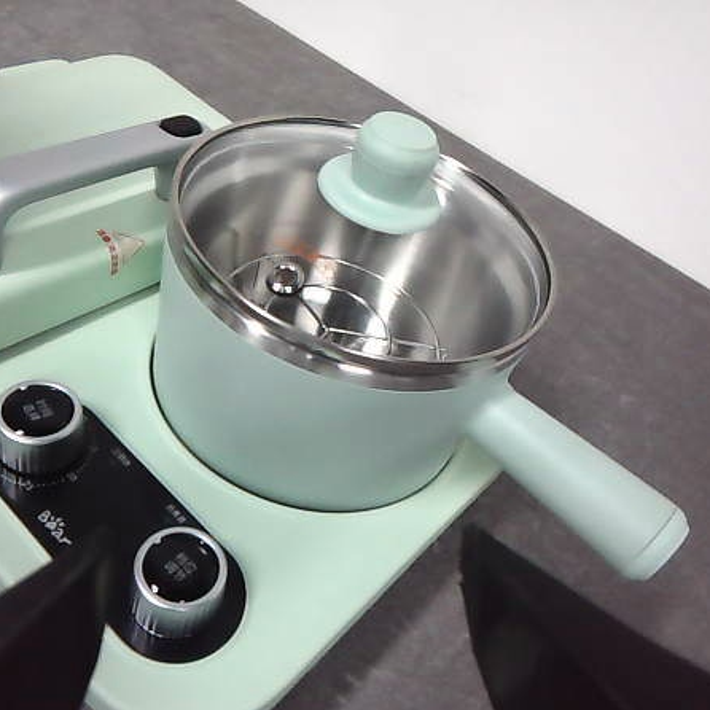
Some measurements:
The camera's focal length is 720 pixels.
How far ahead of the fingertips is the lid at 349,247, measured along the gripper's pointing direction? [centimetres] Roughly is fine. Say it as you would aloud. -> Twenty-one centimetres.
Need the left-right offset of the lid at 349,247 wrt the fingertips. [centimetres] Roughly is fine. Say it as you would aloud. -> Right by three centimetres.
